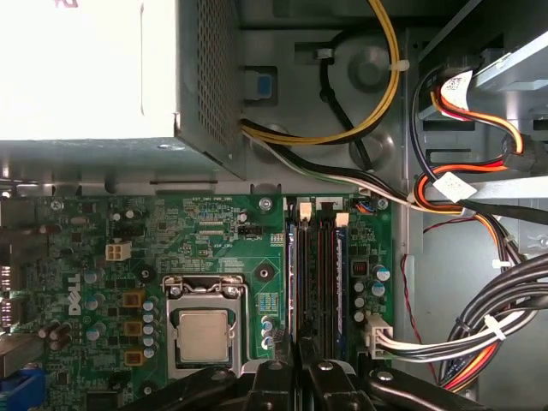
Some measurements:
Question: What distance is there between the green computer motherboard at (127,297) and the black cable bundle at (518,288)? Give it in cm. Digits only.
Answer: 21.1

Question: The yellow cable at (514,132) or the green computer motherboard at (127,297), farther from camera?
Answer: green computer motherboard

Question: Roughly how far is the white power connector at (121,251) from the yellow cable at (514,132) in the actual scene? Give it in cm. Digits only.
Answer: 20.8

